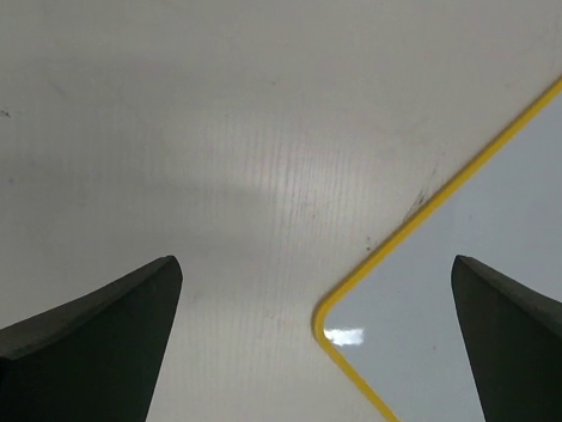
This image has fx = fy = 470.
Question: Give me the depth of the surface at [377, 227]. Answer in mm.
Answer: 296

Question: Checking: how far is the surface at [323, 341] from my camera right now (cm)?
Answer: 29.4

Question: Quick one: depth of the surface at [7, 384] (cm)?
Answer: 7.2

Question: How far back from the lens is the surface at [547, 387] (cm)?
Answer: 8.5

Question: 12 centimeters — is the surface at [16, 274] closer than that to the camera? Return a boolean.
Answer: False

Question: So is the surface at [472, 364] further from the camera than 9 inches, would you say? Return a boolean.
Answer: False

